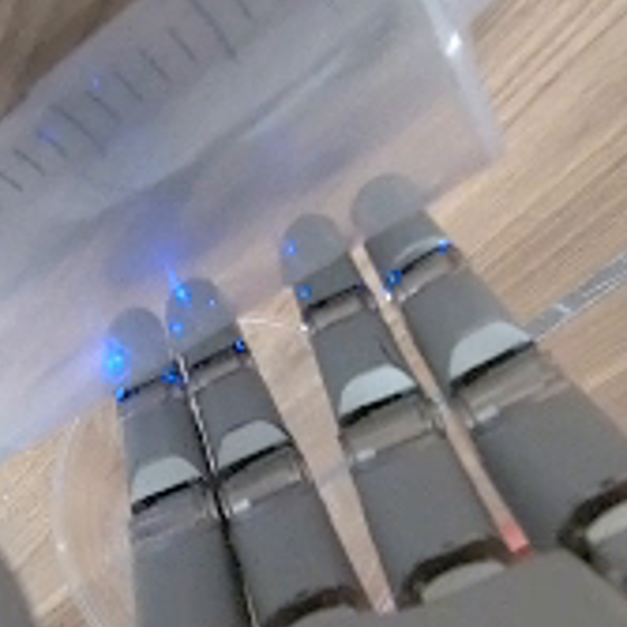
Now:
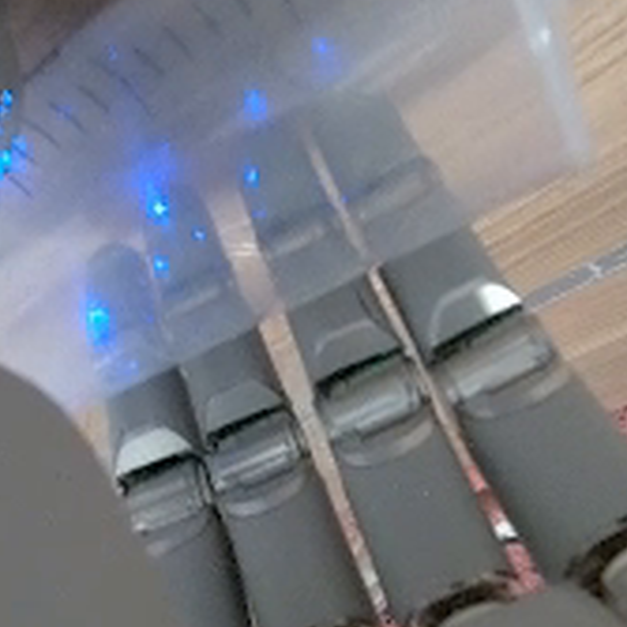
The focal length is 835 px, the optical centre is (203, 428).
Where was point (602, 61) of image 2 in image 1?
[506, 116]
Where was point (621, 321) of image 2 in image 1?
[612, 356]
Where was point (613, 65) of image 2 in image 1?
[517, 118]
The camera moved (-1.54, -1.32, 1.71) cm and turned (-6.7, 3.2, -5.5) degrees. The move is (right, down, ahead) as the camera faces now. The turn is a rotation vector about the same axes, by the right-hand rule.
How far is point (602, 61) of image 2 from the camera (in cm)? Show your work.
Same point in image 1: (506, 116)
Lens distortion: small, but non-square pixels can throw off triangulation
Depth by eye ≈ 17.4 cm
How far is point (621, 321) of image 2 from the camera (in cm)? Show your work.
Same point in image 1: (612, 356)
Lens distortion: small, but non-square pixels can throw off triangulation
Depth by eye ≈ 35.3 cm
